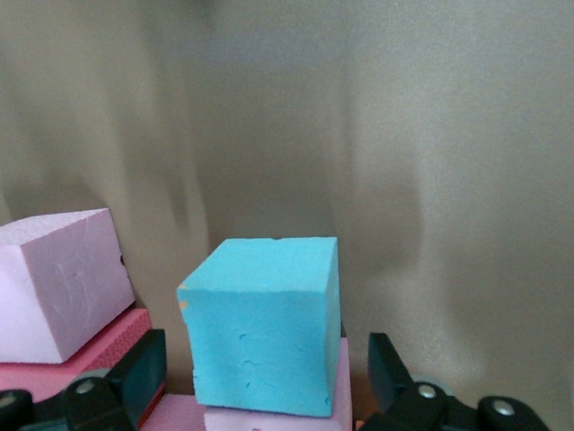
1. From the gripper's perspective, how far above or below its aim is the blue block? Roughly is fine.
Up 0.02 metres.
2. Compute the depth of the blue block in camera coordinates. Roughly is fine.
About 0.14 metres.
